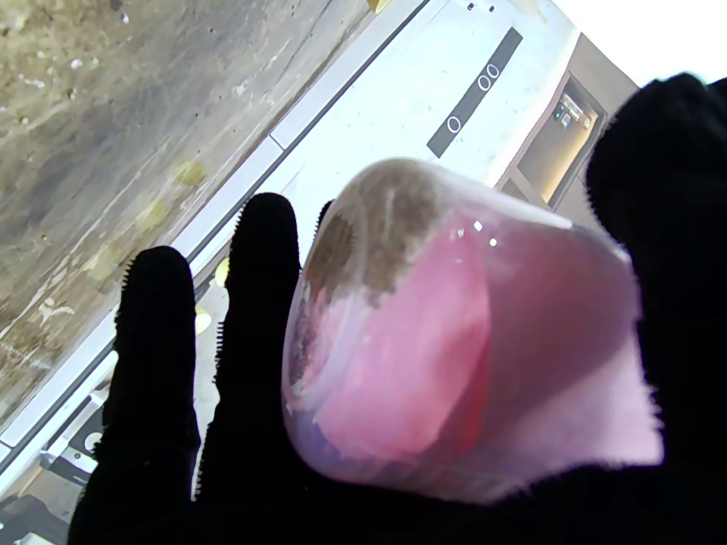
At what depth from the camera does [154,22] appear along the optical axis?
0.157 metres

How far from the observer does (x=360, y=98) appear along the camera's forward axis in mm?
672

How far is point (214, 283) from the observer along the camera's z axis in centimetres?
54.5

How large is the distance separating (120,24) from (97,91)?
28 millimetres

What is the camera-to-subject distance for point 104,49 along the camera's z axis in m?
0.143

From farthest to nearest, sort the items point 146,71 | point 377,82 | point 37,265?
1. point 377,82
2. point 37,265
3. point 146,71

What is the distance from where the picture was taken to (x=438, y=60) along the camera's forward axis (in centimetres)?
75.5

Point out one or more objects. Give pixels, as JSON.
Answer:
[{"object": "cup", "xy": [461, 334]}]

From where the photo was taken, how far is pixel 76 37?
127 mm

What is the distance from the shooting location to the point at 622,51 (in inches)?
38.91

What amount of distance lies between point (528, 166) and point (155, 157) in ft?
2.468

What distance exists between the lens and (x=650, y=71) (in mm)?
997

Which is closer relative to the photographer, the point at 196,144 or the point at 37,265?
the point at 37,265

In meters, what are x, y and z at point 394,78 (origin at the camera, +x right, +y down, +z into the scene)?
(0.054, -0.333, 0.708)

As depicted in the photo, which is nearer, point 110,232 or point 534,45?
point 110,232

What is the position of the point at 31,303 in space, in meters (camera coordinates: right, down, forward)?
(-0.193, 0.018, 0.235)

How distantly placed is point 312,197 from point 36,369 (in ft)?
1.293

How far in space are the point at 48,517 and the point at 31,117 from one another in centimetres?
49.5
